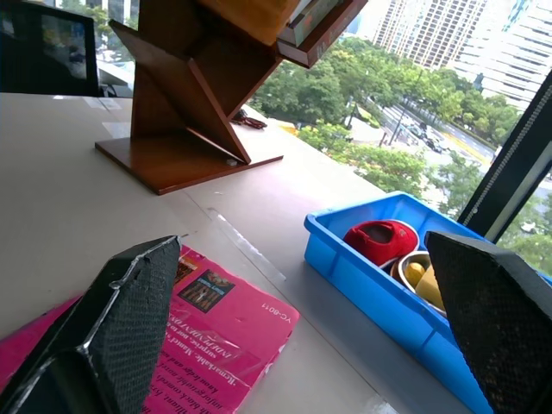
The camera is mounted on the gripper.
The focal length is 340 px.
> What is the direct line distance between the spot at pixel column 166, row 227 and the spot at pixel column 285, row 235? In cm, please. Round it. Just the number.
15
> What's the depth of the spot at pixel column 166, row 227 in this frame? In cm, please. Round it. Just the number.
41
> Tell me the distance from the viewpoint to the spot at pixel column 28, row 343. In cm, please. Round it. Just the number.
22
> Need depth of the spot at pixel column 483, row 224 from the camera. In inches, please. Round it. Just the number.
26
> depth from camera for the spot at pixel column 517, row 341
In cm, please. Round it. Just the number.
6
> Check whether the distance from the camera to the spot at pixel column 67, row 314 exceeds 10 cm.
No
